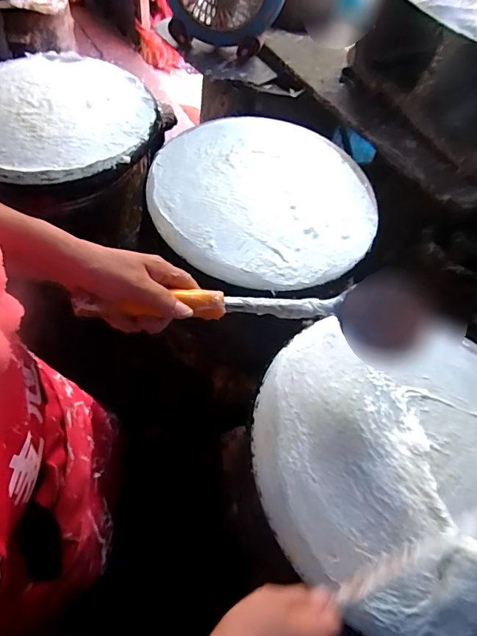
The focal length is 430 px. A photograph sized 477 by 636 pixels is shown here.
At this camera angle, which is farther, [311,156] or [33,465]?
[311,156]

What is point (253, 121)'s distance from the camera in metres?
0.789

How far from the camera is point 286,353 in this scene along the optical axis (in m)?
0.574

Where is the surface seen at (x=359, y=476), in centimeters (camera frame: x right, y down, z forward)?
(13.3, 17.4, 50.1)

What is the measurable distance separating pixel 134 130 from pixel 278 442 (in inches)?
22.95

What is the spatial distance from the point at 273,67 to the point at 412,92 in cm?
29.7

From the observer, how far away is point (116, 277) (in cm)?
37.0

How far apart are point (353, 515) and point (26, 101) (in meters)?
0.827

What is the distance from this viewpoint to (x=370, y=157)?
1.287 m

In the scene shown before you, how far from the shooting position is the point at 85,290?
1.250ft

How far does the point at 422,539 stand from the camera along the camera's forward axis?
0.474 m

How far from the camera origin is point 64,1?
4.705ft

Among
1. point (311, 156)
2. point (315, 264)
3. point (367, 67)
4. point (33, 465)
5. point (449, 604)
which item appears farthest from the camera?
point (367, 67)

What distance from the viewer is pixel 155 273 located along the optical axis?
39.6 cm

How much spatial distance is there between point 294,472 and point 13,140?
68.0cm

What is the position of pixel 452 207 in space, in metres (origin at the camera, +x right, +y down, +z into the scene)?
(0.370, -0.195, 0.759)

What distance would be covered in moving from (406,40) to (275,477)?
0.811 metres

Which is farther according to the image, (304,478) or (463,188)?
(463,188)

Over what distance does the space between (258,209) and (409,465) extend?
0.405 m

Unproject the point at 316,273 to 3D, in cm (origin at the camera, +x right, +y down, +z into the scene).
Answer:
(11.3, -6.8, 64.0)

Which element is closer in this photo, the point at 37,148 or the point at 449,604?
the point at 449,604

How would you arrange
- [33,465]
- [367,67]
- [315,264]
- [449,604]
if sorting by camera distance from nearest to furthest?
[33,465]
[449,604]
[315,264]
[367,67]

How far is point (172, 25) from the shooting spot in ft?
2.787
